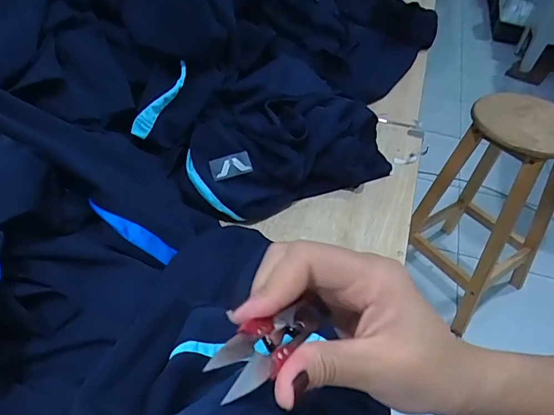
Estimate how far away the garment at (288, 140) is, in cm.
62.4
